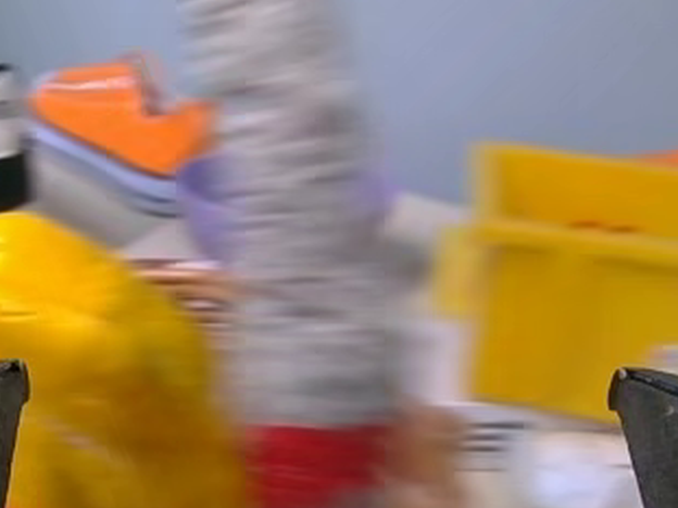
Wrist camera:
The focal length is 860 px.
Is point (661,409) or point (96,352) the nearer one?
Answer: point (661,409)
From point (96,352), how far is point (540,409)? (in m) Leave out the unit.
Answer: 0.226
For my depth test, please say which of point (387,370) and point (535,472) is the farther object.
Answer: point (535,472)
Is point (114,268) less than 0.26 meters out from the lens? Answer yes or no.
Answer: Yes.
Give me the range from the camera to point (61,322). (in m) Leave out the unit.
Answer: 0.178
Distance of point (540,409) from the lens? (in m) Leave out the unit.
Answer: 0.356
